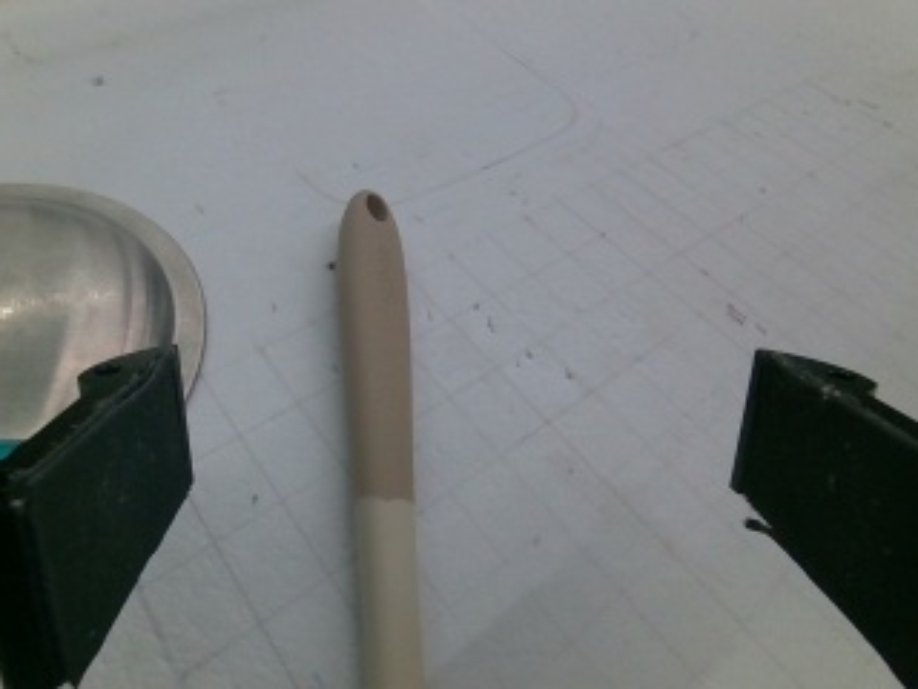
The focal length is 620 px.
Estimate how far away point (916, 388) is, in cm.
21.4
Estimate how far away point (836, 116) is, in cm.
32.8
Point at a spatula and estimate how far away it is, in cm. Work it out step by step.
Position in the image: (385, 432)
Opposite edges: (350, 441), (410, 438)
Size in the image = sqrt((410 - 350)^2 + (441 - 438)^2) = 60 px
Physical size ≈ 1.7 cm
Depth = focal length * physical size / size in the image = 620 * 1.7 / 60 = 17.6 cm
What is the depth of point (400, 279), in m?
0.208
